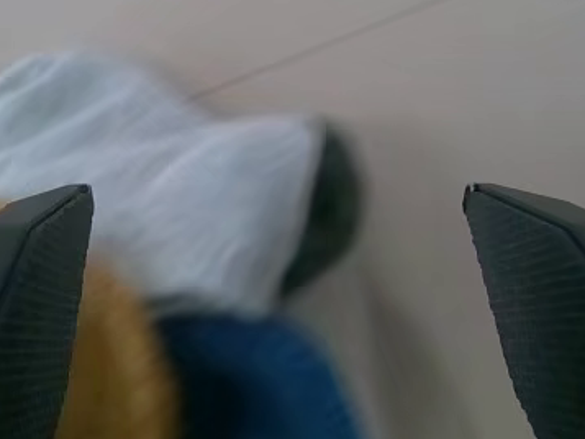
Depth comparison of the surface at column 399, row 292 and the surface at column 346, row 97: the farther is the surface at column 346, row 97.
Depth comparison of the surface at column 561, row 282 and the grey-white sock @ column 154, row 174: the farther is the grey-white sock @ column 154, row 174.
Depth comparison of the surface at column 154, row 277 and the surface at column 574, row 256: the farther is the surface at column 154, row 277.
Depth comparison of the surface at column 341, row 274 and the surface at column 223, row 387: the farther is the surface at column 341, row 274.
